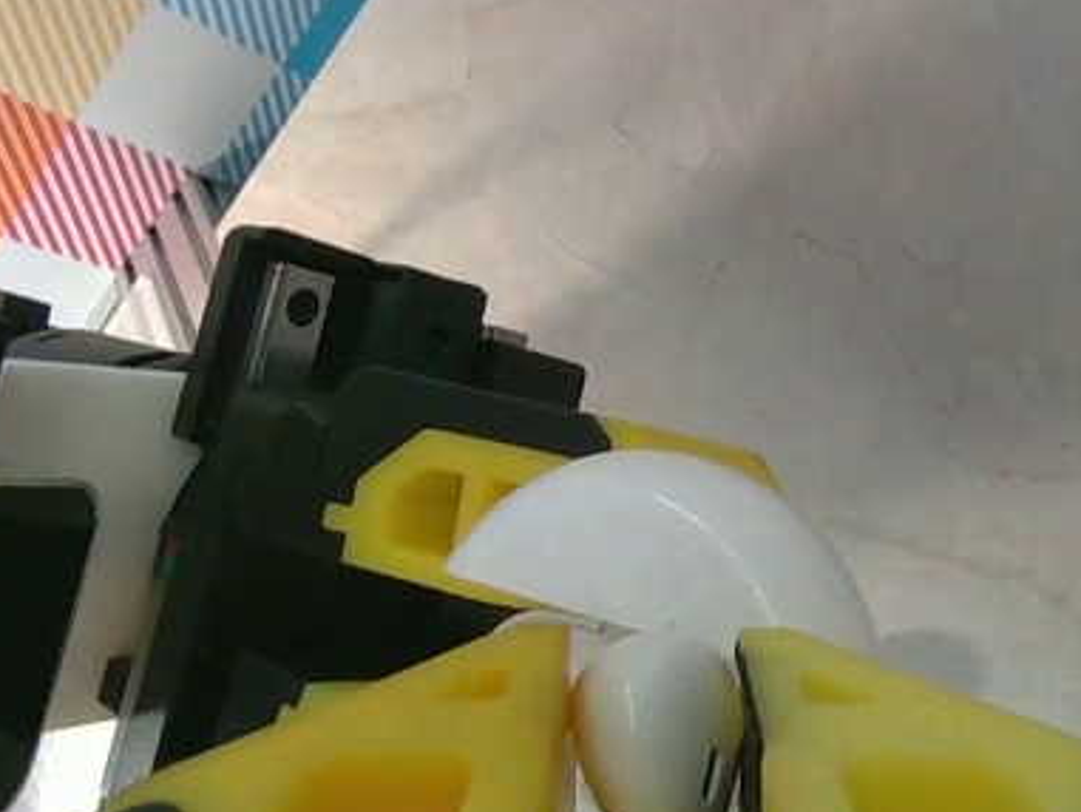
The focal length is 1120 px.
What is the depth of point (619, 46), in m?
0.47
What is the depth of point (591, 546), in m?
0.11
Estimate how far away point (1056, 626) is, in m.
0.29
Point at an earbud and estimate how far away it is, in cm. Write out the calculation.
Pixel: (656, 702)
Edges: (577, 748), (739, 748)
Apparent size = 739 - 577 = 162 px
True size ~ 1.2 cm
Distance from the camera = focal length * true size / apparent size = 1120 * 1.2 / 162 = 8.3 cm
